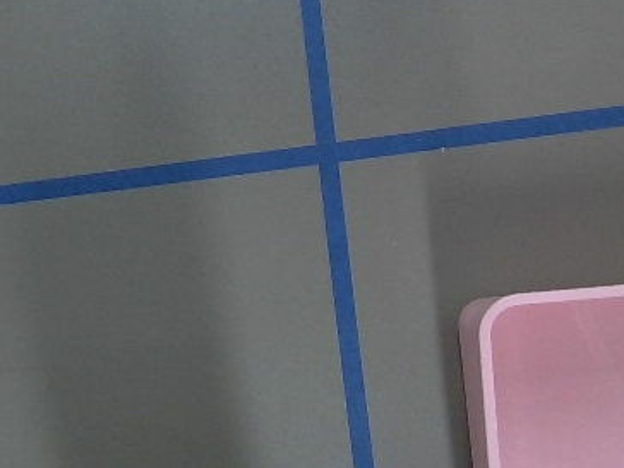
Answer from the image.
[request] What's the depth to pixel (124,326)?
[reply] 400 mm
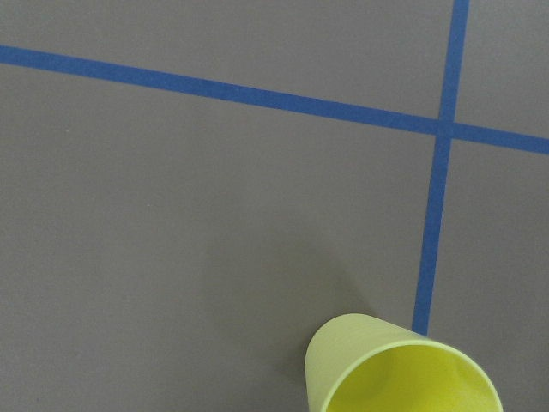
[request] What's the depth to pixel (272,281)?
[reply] 229 mm
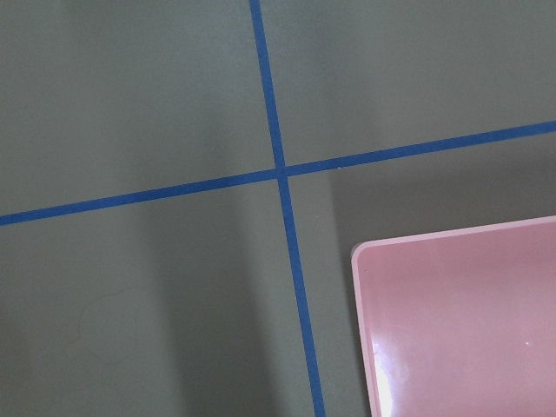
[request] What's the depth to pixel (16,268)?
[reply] 416 mm
